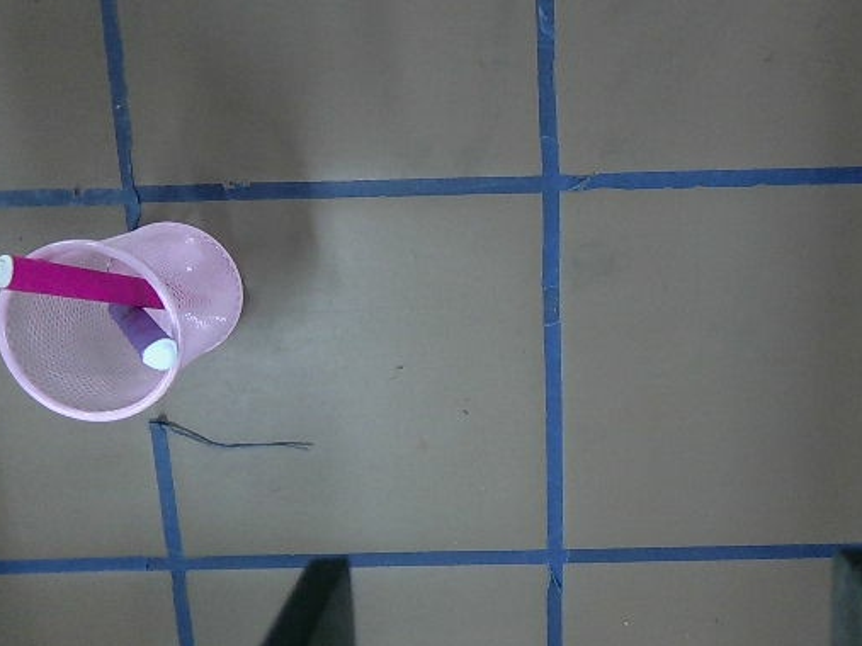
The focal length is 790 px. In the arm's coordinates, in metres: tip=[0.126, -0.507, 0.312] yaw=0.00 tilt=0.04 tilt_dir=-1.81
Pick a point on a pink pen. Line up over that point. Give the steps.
Pink pen: pixel (33, 276)
Spot straight below the gripper: (554, 305)
Gap right in the image ≈ -0.239 m
Gap up in the image ≈ 0.038 m
Image right, in the arm's axes = (cos(yaw), sin(yaw)) = (cos(0.00), sin(0.00)) = (1.000, 0.000)
Image up, in the arm's axes = (-sin(yaw), cos(yaw)) = (0.000, 1.000)
Move = gap right · image right + gap up · image up = -0.239 · (1.000, 0.000) + 0.038 · (0.000, 1.000) = (-0.239, 0.038) m
Goal = tip + move = (0.126, -0.507) + (-0.239, 0.038) = (-0.113, -0.469) m
Distance to move = √((-0.239)² + 0.038²) = 0.242 m
Already lined up (within 0.02 m)? 0.242 ≥ 0.02, so no
